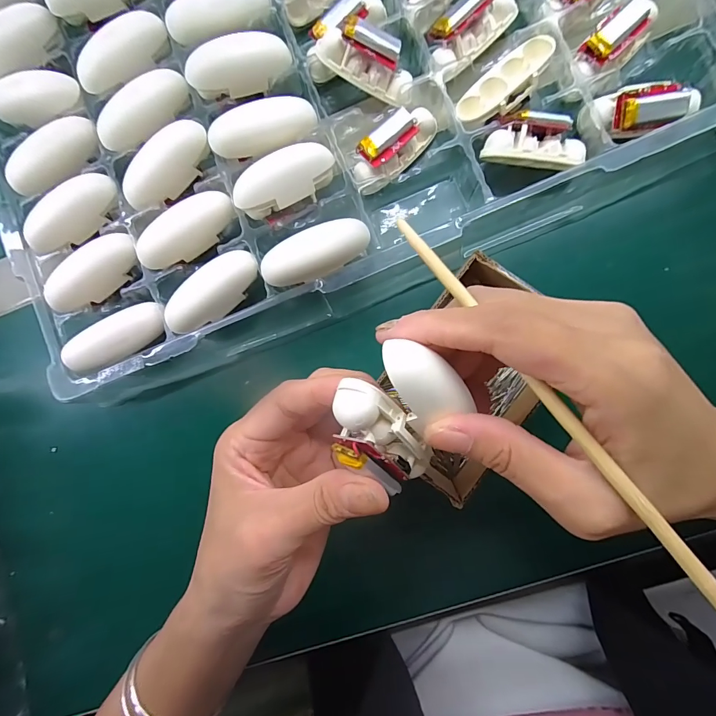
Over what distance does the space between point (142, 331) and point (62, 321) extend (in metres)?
0.055

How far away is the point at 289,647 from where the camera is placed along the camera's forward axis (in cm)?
26.1

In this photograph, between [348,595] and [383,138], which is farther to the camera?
[348,595]

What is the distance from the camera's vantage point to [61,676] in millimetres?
308

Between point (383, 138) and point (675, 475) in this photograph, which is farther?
point (383, 138)

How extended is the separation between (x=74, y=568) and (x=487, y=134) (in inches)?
18.48

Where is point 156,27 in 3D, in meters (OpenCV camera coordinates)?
(-0.132, -0.217, 0.249)

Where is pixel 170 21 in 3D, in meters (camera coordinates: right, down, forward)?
(-0.118, -0.213, 0.240)

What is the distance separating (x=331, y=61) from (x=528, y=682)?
0.431 meters

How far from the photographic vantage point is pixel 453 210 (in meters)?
0.251

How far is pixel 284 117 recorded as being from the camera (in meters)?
0.227

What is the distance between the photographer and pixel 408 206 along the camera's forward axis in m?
0.257

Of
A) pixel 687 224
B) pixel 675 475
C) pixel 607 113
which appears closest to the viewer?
pixel 675 475

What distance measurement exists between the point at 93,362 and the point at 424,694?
0.318m

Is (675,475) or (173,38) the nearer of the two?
(675,475)

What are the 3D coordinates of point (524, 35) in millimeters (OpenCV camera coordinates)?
(98, -190, 223)

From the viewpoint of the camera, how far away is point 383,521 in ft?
1.051

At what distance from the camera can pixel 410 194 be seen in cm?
25.8

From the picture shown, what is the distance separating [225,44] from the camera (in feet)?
0.739

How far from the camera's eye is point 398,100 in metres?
0.246

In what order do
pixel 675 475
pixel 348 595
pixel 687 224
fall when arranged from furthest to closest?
pixel 348 595, pixel 687 224, pixel 675 475

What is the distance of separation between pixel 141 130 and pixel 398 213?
175 mm

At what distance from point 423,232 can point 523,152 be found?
0.234 feet
